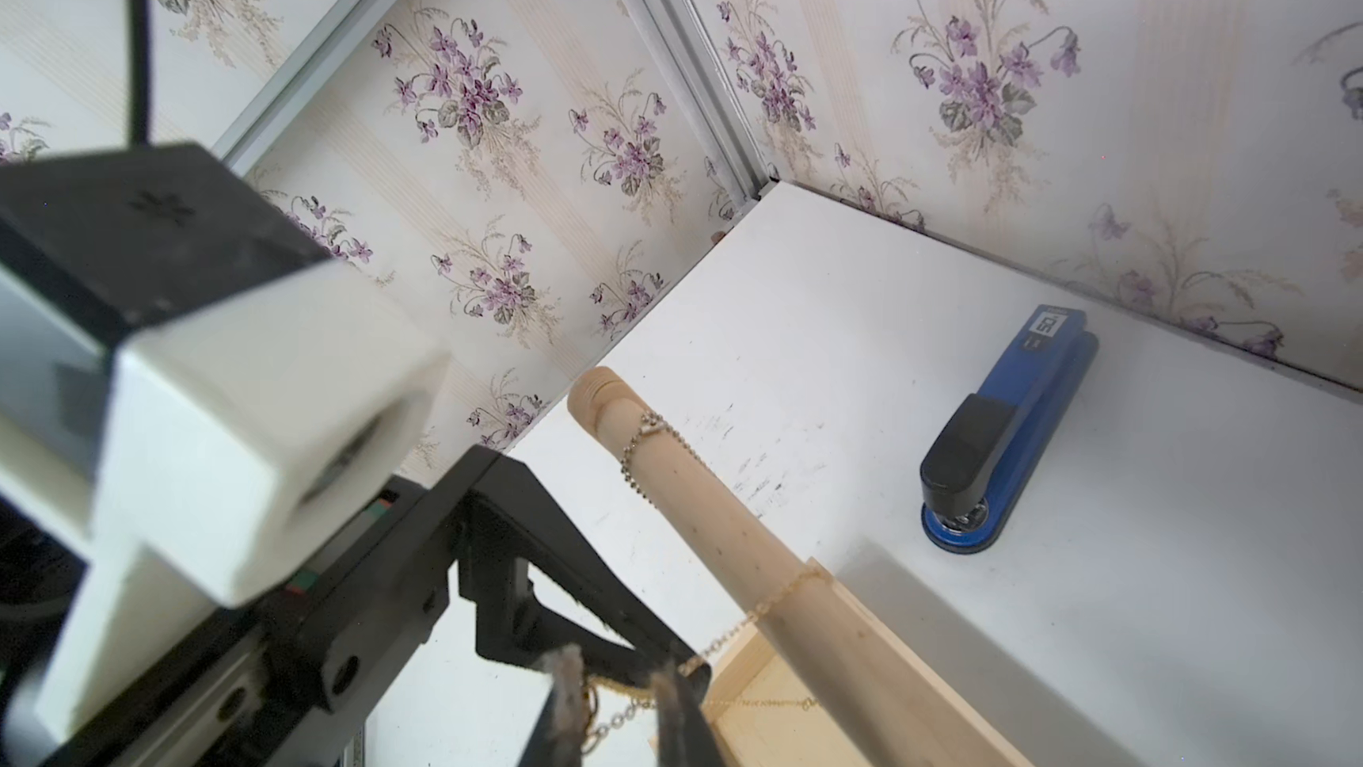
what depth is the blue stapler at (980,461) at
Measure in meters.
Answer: approximately 0.289 m
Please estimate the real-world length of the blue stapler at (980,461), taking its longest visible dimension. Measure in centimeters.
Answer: approximately 15.4 cm
